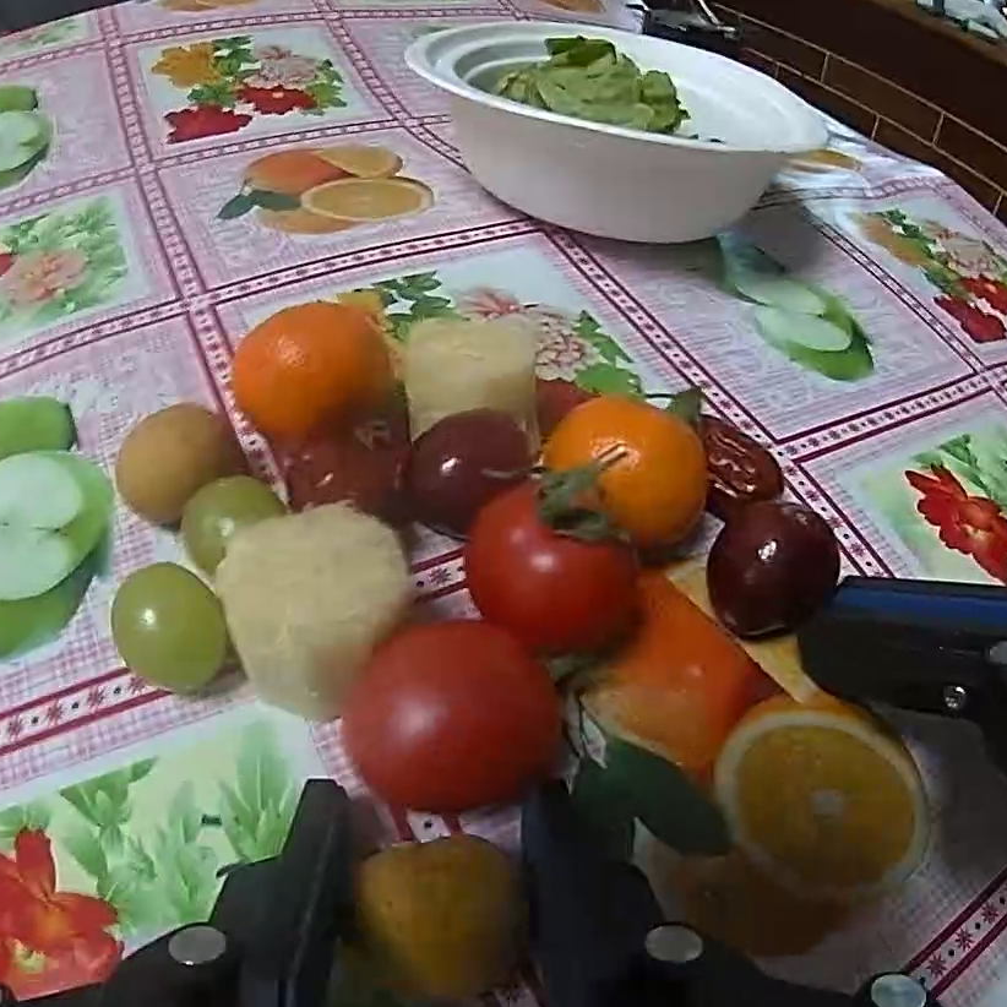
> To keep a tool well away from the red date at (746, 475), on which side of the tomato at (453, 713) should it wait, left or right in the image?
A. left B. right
A
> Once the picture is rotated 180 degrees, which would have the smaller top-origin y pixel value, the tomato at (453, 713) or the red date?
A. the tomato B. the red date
A
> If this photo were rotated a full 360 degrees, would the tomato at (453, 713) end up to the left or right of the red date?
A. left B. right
A
